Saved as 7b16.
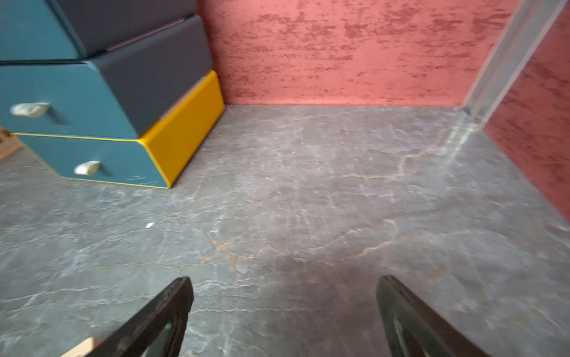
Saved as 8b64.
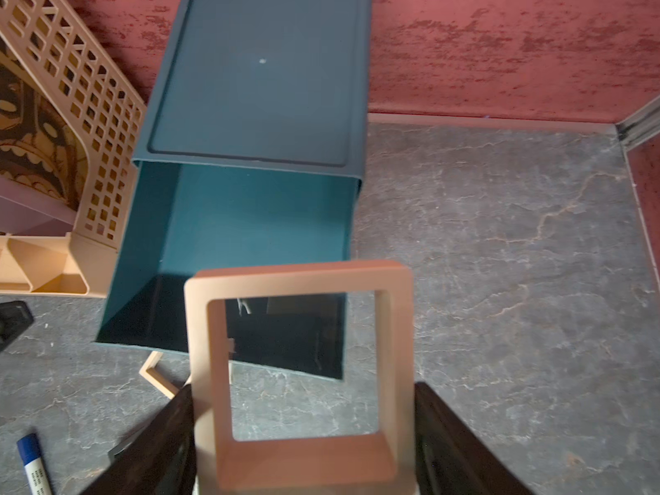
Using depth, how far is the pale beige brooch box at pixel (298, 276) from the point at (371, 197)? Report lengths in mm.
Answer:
385 mm
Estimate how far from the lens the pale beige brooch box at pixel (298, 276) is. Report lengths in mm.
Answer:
84 mm
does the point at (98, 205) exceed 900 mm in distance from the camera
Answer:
no
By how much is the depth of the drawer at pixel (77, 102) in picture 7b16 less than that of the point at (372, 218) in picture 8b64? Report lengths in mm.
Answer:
251 mm
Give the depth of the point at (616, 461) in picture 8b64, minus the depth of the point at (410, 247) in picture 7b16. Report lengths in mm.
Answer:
182 mm
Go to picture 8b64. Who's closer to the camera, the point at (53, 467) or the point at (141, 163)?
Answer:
the point at (141, 163)
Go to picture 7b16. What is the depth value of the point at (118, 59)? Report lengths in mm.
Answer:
181 mm
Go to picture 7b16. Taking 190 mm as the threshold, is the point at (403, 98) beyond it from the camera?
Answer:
yes
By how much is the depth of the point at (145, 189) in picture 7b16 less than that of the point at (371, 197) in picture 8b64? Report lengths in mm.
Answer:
178 mm
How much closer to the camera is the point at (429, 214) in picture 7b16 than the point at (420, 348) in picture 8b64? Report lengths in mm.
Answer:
179 mm
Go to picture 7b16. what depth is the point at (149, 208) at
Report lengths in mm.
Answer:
251 mm
